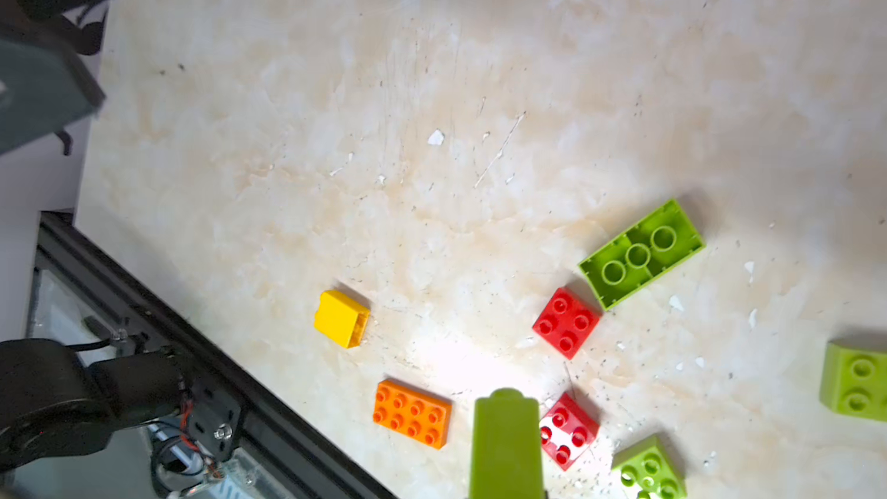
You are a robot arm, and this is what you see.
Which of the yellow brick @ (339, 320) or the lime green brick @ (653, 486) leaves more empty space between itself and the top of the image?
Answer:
The lime green brick.
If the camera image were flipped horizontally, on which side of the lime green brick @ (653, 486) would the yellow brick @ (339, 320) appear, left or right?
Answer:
Right.
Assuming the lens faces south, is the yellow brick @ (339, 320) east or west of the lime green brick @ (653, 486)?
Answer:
East.
